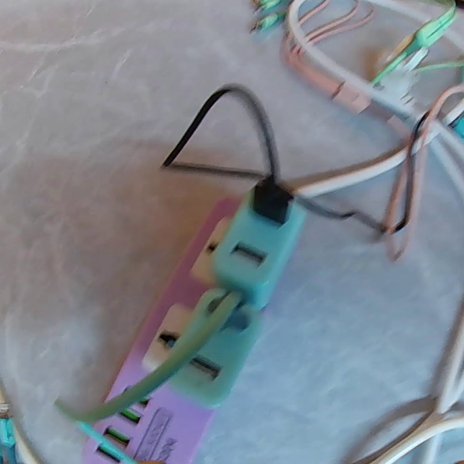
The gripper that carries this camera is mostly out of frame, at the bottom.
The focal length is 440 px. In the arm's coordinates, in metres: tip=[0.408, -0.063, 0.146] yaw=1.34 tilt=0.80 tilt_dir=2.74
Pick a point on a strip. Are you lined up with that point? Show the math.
Strip: pixel (160, 434)
Going straight down, the gripper lands at: (229, 426)
Gap right in the image ≈ -0.037 m
Gap up in the image ≈ -0.007 m
Image right, in the arm's axes = (cos(yaw), sin(yaw)) = (cos(1.34), sin(1.34)) = (0.229, 0.973)
Image up, in the arm's axes = (-sin(yaw), cos(yaw)) = (-0.973, 0.229)
Move = gap right · image right + gap up · image up = -0.037 · (0.229, 0.973) + (-0.007) · (-0.973, 0.229) = (-0.002, -0.038) m
Goal = tip + move = (0.408, -0.063) + (-0.002, -0.038) = (0.406, -0.101) m
Distance to move = √((-0.002)² + (-0.038)²) = 0.038 m
Lined up (within 0.02 m)? 0.038 ≥ 0.02, so no
